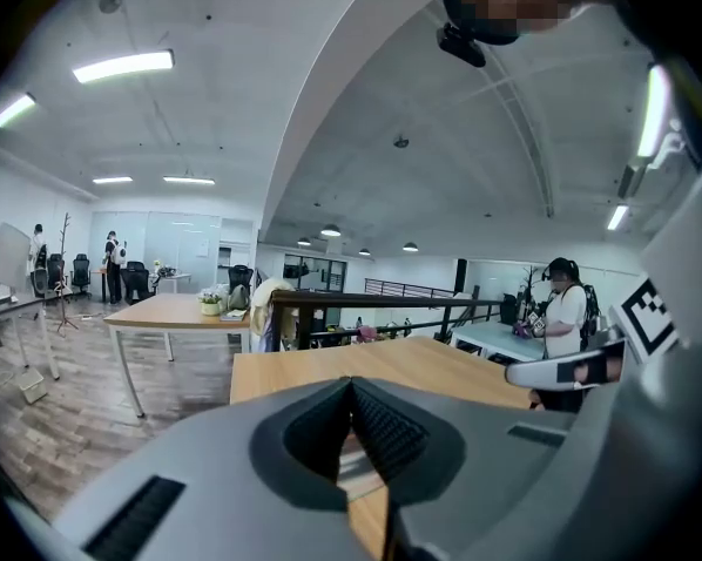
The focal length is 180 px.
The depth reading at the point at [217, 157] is 3.10 meters.
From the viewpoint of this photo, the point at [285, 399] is 0.07 meters away.
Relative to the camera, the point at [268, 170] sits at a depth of 3.90 meters.
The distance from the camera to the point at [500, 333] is 1.44 meters.
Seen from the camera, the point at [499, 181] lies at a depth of 2.87 meters.
